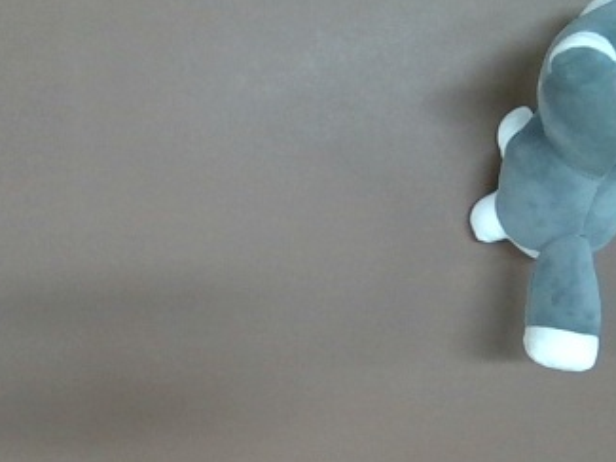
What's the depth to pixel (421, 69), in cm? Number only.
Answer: 62.8
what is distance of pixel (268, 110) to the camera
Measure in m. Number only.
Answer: 0.622
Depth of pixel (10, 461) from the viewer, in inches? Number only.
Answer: 24.9
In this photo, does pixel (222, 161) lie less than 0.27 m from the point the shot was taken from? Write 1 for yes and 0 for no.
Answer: 0
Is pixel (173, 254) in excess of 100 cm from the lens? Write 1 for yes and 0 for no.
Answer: 0
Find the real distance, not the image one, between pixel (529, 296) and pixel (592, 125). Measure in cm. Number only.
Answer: 13.2
